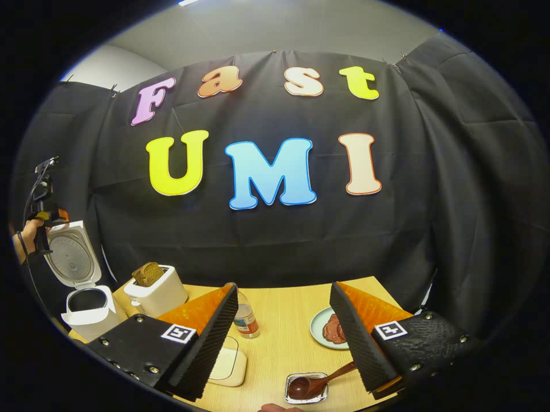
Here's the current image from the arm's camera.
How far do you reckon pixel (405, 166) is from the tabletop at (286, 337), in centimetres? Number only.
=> 88.1
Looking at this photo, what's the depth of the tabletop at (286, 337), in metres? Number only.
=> 0.382
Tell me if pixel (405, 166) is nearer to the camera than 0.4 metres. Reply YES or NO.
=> NO.
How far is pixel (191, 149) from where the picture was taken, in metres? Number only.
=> 0.710
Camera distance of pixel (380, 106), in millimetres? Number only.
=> 677
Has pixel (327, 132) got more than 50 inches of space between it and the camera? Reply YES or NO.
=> NO.
